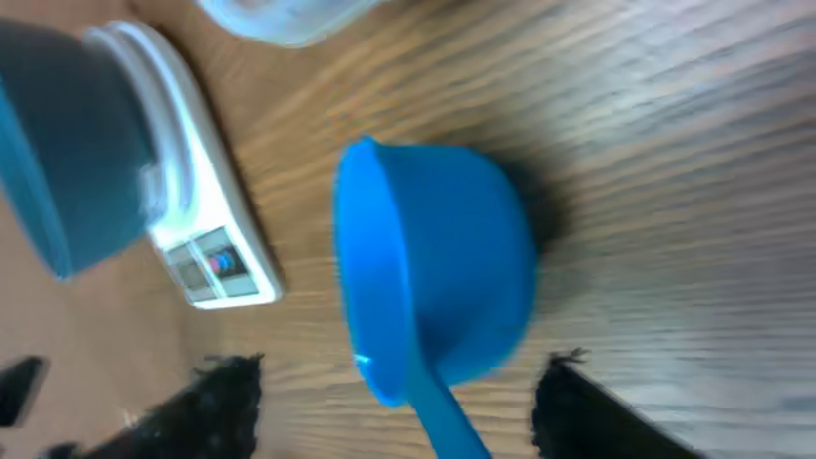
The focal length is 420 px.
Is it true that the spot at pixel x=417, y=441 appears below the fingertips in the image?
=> Yes.
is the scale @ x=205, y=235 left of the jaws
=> Yes.
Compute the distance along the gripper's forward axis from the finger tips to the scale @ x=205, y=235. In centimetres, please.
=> Approx. 19.6 cm.
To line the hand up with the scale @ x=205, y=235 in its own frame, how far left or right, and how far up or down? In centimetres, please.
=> Left by 14.5 cm; down by 5.7 cm.
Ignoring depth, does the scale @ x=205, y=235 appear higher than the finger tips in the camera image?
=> Yes.
